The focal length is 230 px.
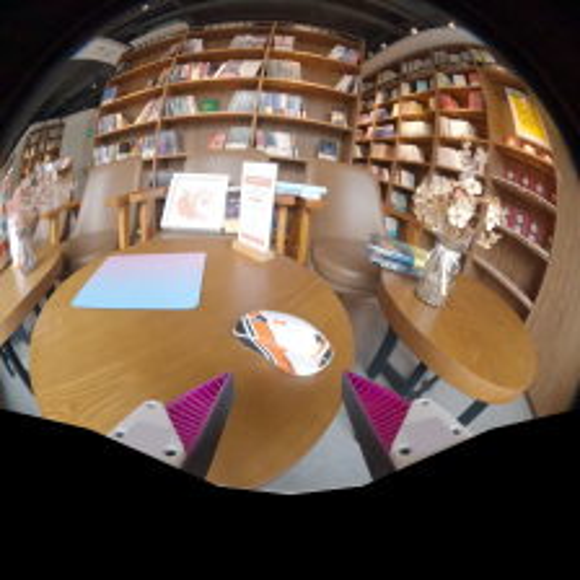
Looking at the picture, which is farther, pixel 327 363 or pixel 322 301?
pixel 322 301

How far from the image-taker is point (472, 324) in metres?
0.384

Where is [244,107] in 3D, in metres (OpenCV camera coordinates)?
(-0.376, -1.497, 1.381)

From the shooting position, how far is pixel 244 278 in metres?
0.420

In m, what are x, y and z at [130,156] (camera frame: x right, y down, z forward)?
(-0.872, -0.724, 0.827)

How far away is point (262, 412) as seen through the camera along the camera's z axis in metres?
0.199

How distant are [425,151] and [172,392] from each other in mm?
3059

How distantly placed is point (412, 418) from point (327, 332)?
0.239 meters

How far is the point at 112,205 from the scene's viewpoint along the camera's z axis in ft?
1.973

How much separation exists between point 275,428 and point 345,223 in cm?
105.6

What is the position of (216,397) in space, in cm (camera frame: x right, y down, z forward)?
(-4.3, 6.3, 11.6)

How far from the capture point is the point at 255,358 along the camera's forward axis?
261mm

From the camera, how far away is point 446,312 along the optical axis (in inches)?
16.47

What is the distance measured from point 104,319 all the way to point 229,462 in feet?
0.898

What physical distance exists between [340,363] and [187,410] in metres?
0.212

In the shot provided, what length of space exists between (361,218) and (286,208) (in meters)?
0.495

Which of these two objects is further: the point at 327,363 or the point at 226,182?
the point at 226,182

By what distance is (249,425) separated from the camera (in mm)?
184

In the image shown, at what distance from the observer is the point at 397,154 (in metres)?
2.336

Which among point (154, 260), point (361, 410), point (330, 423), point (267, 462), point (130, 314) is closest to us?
point (361, 410)

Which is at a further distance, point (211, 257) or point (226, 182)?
point (226, 182)

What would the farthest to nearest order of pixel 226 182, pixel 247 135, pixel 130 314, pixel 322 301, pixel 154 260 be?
pixel 247 135
pixel 226 182
pixel 154 260
pixel 322 301
pixel 130 314

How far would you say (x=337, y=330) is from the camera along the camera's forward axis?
0.328m
